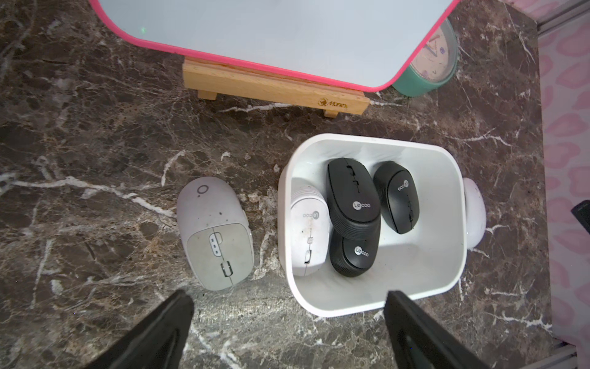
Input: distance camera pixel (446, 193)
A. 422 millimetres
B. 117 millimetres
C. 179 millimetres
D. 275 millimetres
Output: D
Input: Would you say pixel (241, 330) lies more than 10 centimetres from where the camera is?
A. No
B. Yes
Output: B
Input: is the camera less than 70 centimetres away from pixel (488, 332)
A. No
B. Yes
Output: B
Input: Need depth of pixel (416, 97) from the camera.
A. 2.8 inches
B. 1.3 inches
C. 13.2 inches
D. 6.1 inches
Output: C
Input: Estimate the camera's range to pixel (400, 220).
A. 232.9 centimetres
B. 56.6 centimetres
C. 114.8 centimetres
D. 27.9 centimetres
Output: D
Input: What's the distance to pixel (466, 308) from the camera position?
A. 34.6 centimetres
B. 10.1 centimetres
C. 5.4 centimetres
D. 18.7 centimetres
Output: A
